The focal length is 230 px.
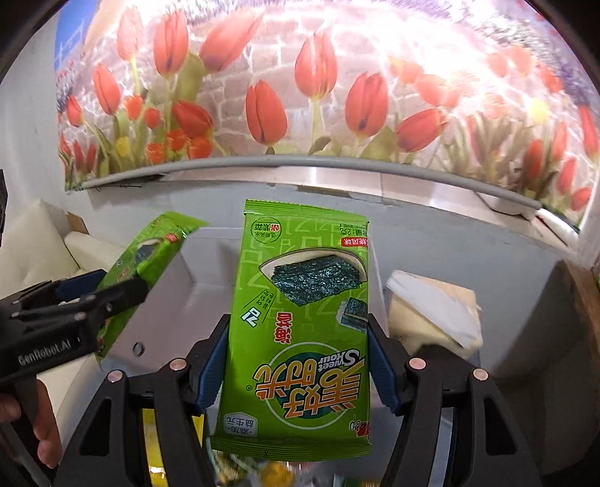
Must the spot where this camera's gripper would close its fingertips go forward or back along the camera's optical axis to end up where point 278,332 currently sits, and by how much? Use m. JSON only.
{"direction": "back", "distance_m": 0.028}

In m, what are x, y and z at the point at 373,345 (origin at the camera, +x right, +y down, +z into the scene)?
(0.035, 0.039, 0.095)

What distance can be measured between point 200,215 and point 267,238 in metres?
0.407

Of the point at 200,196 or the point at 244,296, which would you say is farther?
the point at 200,196

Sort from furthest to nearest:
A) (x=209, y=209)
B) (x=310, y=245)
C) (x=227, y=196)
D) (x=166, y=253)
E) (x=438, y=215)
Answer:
(x=209, y=209)
(x=227, y=196)
(x=438, y=215)
(x=166, y=253)
(x=310, y=245)

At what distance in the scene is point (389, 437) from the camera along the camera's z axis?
0.192 metres

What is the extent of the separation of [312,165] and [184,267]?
264mm

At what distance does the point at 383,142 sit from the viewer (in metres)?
0.284

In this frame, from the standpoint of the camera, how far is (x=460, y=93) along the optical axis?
193 mm

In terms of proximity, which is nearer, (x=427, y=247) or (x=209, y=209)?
(x=427, y=247)

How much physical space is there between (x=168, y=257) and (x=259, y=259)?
8.3cm

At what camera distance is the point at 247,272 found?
114mm

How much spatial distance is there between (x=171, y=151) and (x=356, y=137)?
323 millimetres

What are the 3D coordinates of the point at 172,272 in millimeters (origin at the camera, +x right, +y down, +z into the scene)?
(-190, 21, 321)

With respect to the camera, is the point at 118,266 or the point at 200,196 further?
the point at 200,196

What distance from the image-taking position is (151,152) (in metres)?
0.351

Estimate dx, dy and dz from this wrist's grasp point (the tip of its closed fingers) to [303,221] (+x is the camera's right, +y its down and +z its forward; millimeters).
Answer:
(3, -58, 1)

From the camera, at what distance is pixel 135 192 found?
487 mm

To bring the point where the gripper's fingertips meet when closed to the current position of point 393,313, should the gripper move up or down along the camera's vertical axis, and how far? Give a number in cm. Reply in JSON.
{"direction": "down", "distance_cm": 2.6}

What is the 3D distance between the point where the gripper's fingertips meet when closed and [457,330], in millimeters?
185

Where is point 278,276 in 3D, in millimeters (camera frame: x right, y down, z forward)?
(-8, 9, 114)

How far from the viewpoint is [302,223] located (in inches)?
5.09

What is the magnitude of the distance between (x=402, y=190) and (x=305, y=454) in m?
0.397

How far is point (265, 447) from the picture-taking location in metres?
0.075

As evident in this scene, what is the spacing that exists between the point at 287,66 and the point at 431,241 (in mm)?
358

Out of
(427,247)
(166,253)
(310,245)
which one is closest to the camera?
(310,245)

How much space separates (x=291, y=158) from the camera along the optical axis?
0.325m
